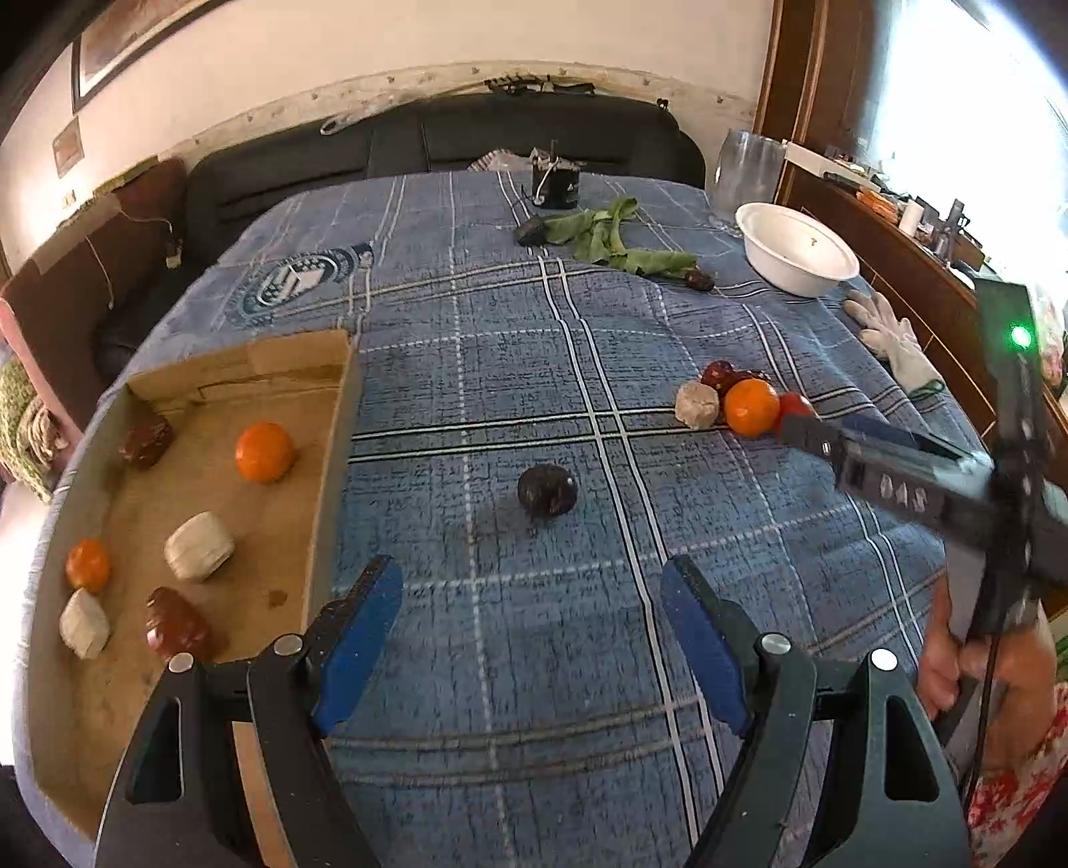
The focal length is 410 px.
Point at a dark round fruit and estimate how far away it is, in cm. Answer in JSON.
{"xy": [547, 486], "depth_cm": 18.0}
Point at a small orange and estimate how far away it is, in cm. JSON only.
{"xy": [265, 453], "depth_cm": 17.4}
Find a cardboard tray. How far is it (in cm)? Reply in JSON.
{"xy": [302, 381], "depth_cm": 22.5}
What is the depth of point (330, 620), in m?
0.079
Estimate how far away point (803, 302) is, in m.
0.341
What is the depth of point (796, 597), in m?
0.163
